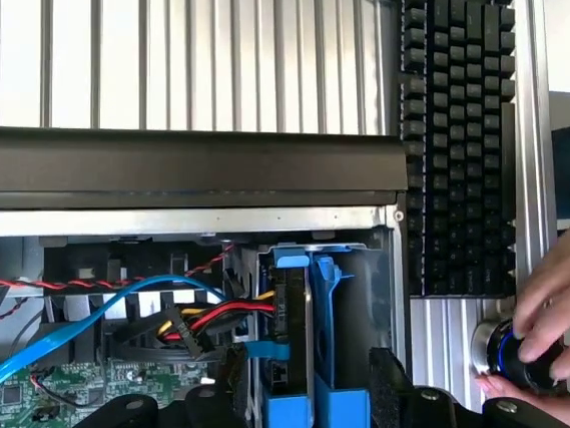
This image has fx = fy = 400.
Q: What's the depth to the point at 74,56?
A) 0.589 m
B) 0.330 m
A: B
Q: Is the round knob at pixel 513,348 more in the foreground than the point at 361,292?
A) Yes
B) No
A: B
Q: Range to the black keyboard at pixel 457,124?
A) 0.751 m
B) 0.372 m
A: B
Q: Which one is more in the foreground, the disk at pixel 302,335 or the point at 476,144?
A) the point at 476,144
B) the disk at pixel 302,335
A: B
